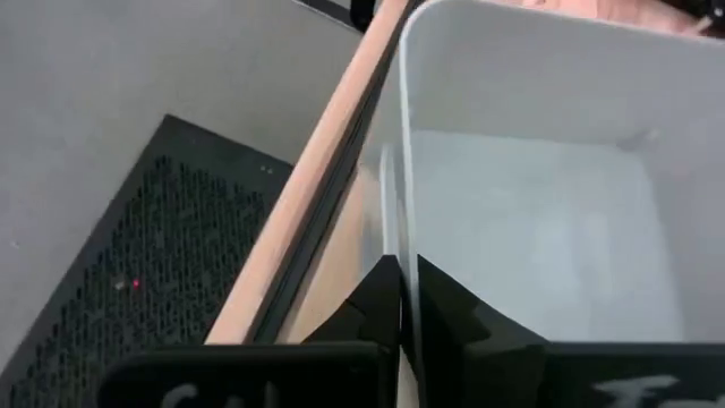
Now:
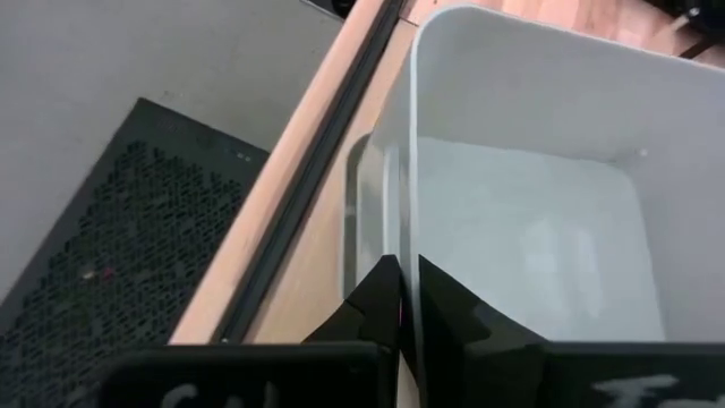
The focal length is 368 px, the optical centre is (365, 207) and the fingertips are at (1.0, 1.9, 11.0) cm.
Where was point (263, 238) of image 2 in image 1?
[289, 248]
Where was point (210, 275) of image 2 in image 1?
[238, 286]
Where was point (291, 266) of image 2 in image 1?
[318, 275]
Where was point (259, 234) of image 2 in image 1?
[286, 244]
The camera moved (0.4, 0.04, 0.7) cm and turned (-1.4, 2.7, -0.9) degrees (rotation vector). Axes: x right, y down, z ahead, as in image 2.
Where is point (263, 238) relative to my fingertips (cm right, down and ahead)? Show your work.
In image 1: (289, 248)
Lens distortion: small
With the camera's turn undone = (289, 248) rotated by (1.4, -2.7, 0.9) degrees = (270, 238)
Shift in x = 270 − 263 = 7 px, too small to triangulate
Depth ≈ 26.9 cm
Right of the camera = (x − centre x) × depth / focal length = (263 − 365) × 26.9 / 368 = -7.5 cm
Down from the camera = (y − centre y) × depth / focal length = (238 − 207) × 26.9 / 368 = 2.3 cm
Offset = (right, down, depth) − fingertips = (-7.5, 2.3, 26.9) − (1.0, 1.9, 11.0) = (-8.5, 0.4, 15.9) cm
If I closed now, would that point be between the fingertips? no
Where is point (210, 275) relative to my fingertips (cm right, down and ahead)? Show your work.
In image 1: (238, 286)
Lens distortion: small
With the camera's turn undone = (238, 286) rotated by (1.4, -2.7, 0.9) degrees = (218, 276)
Shift in x = 218 − 210 = 8 px, too small to triangulate
Depth ≈ 26.9 cm
Right of the camera ≈ -11.5 cm
Down from the camera ≈ 5.0 cm
Offset = (right, down, depth) − fingertips = (-11.5, 5.0, 26.9) − (1.0, 1.9, 11.0) = (-12.5, 3.1, 15.9) cm
If I closed now, would that point be between the fingertips? no
